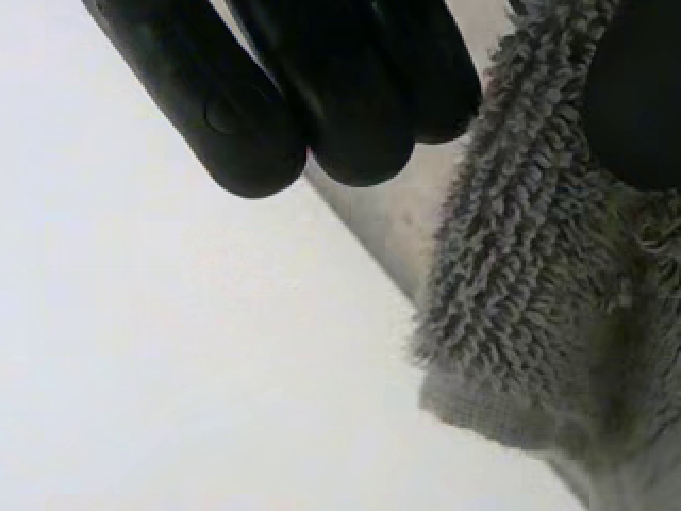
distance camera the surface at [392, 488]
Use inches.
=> Estimated at 20.6 inches.
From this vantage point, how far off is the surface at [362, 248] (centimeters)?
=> 57.0 centimeters from the camera.
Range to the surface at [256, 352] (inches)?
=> Somewhere near 21.7 inches.
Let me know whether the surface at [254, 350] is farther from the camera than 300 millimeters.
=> yes
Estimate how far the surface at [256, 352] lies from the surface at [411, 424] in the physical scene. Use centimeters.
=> Around 10.9 centimeters.
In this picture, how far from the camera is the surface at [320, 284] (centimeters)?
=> It's roughly 56.2 centimeters from the lens.
